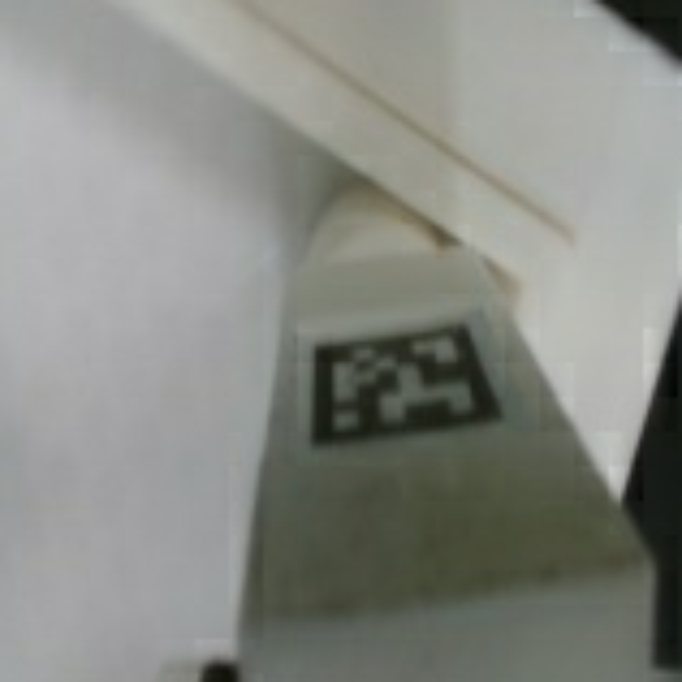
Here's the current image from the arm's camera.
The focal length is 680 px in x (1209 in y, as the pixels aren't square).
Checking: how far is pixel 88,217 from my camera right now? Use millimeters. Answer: 141mm or so.
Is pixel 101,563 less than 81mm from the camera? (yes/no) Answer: no
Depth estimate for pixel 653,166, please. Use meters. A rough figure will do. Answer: Close to 0.11m.
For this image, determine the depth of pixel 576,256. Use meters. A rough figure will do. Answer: 0.12m from the camera.
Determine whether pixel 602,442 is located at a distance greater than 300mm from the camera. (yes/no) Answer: no
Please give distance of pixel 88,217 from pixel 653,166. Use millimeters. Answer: About 108mm apart.
